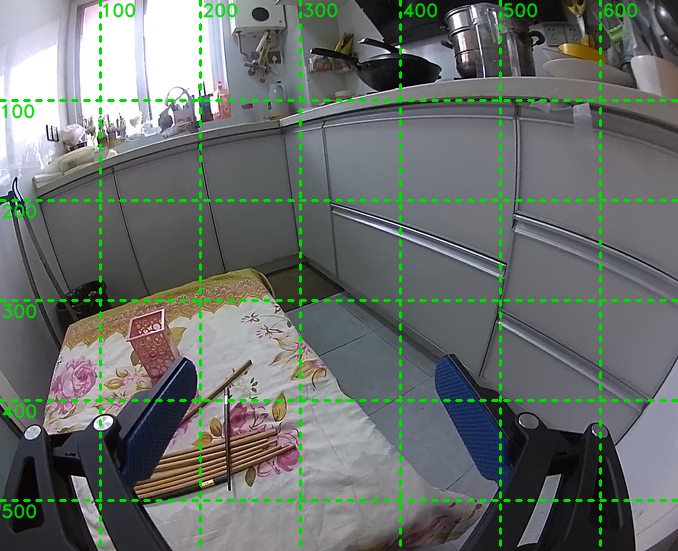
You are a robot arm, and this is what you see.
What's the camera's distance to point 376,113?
73.0 centimetres
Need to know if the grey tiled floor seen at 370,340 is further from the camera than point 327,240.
No
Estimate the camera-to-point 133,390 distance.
42.5 centimetres
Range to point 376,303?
105.4 centimetres
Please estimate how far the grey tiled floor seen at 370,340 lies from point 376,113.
73.2 centimetres
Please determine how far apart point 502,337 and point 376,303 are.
51.7 centimetres
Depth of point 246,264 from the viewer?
142.9 centimetres
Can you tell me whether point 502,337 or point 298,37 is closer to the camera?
Point 502,337
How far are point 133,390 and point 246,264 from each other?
104.4 centimetres
